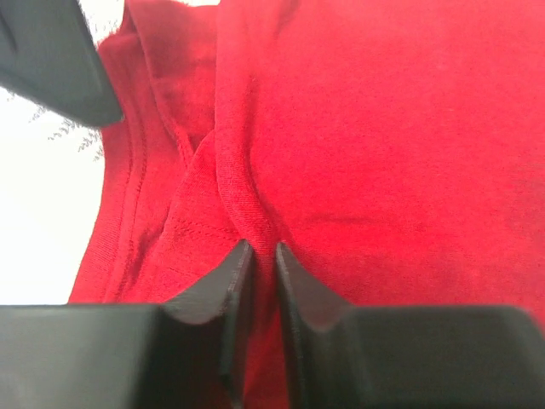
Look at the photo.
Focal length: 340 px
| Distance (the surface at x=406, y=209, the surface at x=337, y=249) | 1.3 inches |
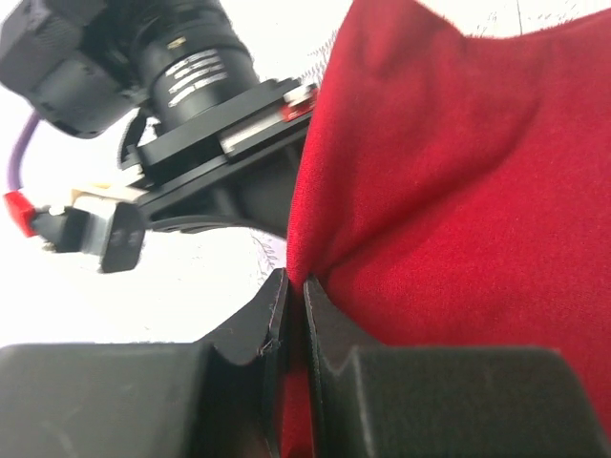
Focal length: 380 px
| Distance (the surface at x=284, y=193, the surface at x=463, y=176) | 3.2 inches |
